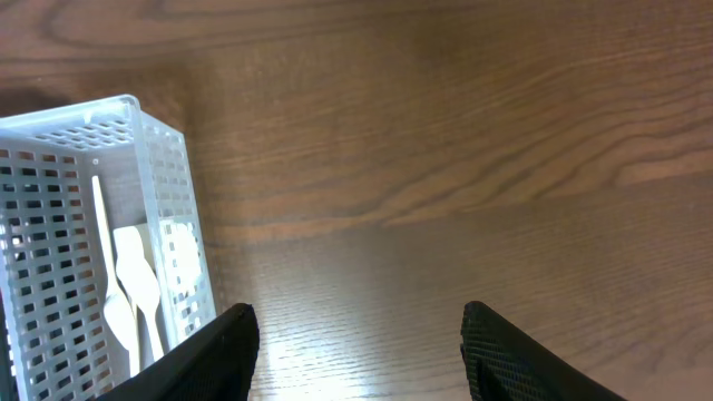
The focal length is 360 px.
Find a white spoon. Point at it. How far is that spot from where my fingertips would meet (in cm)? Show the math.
Where the fingertips would meet: at (352, 331), depth: about 9.5 cm
White spoon: at (135, 272), depth: about 33.5 cm
Forward = object depth - fingertip depth = 33.5 - 9.5 = 24.0 cm
Right of the fingertips: about -20.3 cm
Down from the fingertips: about 3.4 cm
Straight-line distance = sqrt(forward^2 + right^2 + down^2) = sqrt(24.0^2 + (-20.3)^2 + 3.4^2) = 31.6 cm
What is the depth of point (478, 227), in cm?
34.5
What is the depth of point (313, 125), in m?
0.348
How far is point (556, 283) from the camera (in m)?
0.343
